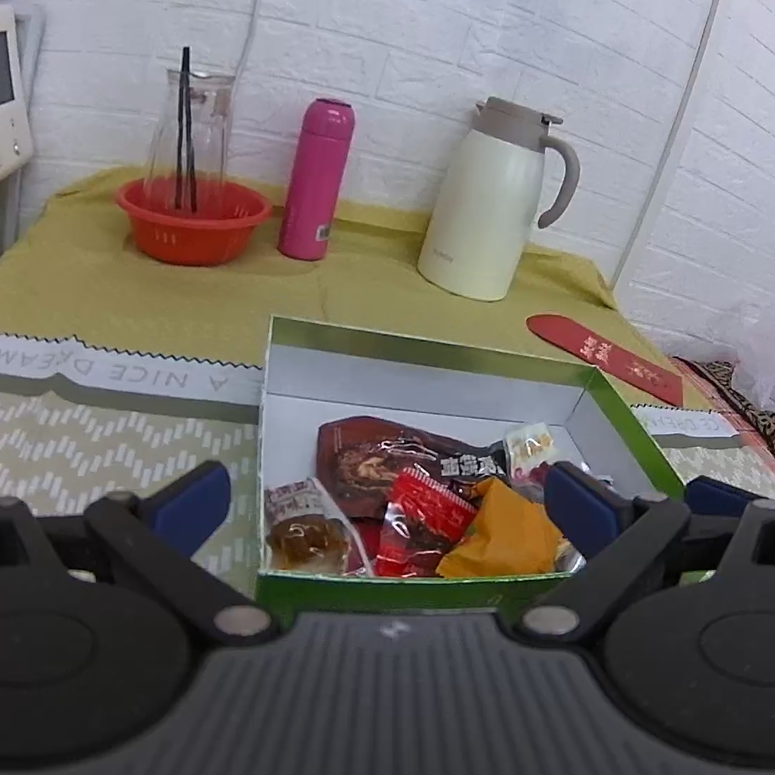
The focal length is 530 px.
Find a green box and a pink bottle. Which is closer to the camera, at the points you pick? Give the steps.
Green box: pixel (326, 371), depth: about 39.2 cm
Pink bottle: pixel (330, 119), depth: about 57.3 cm
Depths: 39.2 < 57.3
Answer: green box
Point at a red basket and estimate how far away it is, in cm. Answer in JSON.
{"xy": [172, 237], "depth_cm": 51.2}
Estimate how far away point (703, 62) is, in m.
0.683
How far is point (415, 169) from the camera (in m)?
0.713
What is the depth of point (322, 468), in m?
0.324
